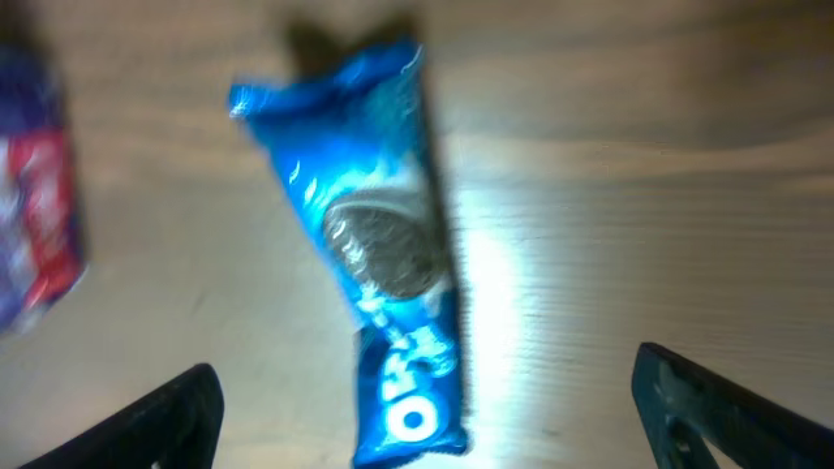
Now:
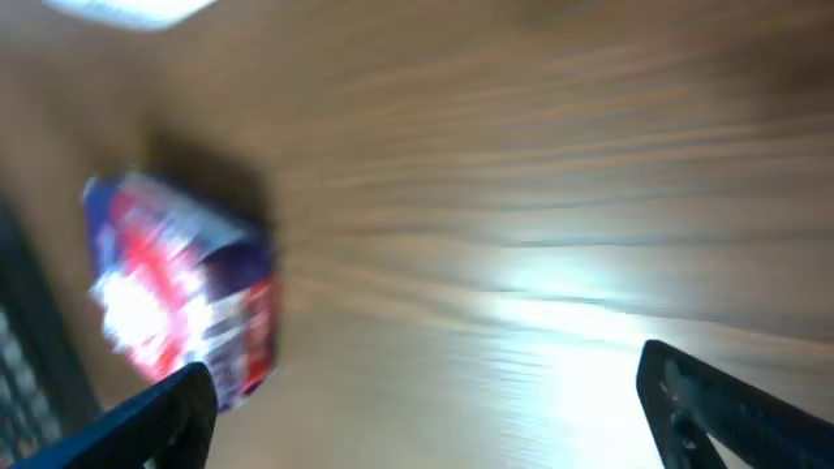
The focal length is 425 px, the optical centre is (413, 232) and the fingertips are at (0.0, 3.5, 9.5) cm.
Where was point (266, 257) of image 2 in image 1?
[45, 100]
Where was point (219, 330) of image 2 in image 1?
out of view
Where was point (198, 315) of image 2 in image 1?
out of view
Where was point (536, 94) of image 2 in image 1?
out of view
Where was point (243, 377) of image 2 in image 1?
[28, 279]
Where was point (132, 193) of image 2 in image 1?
out of view
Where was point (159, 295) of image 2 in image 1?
out of view
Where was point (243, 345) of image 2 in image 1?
[20, 233]
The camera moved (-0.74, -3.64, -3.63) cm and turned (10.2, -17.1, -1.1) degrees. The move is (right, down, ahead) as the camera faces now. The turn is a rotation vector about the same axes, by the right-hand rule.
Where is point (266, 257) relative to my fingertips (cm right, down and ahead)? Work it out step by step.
Match in image 1: (45, 100)
Lens distortion: small
With the camera's turn undone = (45, 100) rotated by (-10.2, 17.1, 1.1) degrees = (235, 190)
Shift in y = 190 − 257 = -67 px
Pixels from centre = 190 − 232 = -42 px
Depth = (focal length × move down − pixels from centre × move ahead) ÷ shift = (425 × (-3.64) − (-42) × (-3.63)) ÷ (-67) = (-1547 − 152.46) ÷ (-67) = -1699.46 ÷ (-67) = 25.4 cm
Right of the camera = (x − centre x) × depth ÷ focal length = (266 − 413) × 25.4 ÷ 425 = -8.8 cm
Down from the camera = (y − centre y) × depth ÷ focal length = (257 − 232) × 25.4 ÷ 425 = 1.5 cm
From the fingertips = (right, down, depth) − fingertips = (-8.8, 1.5, 25.4) − (0.0, 3.5, 9.5) = (-8.8, -2.0, 15.9) cm
Between the fingers? no
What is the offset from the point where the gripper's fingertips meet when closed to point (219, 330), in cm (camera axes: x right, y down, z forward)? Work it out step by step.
Match in image 1: out of view, so can't triangulate
Estimated depth ≈ 23.9 cm
Right of the camera = (x − centre x) × depth ÷ focal length = (219 − 413) × 23.9 ÷ 425 = -10.9 cm
Down from the camera = (y − centre y) × depth ÷ focal length = (330 − 232) × 23.9 ÷ 425 = 5.5 cm
From the fingertips = (right, down, depth) − fingertips = (-10.9, 5.5, 23.9) − (0.0, 3.5, 9.5) = (-10.9, 2.0, 14.4) cm
Between the fingers? no
